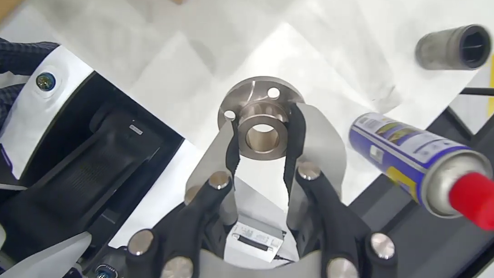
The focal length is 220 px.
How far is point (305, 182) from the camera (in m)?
0.085
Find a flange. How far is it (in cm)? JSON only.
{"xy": [260, 109], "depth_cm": 12.8}
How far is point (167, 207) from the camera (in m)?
0.599
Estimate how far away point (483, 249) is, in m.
0.627
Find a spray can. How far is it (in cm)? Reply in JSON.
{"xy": [412, 157], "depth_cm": 19.5}
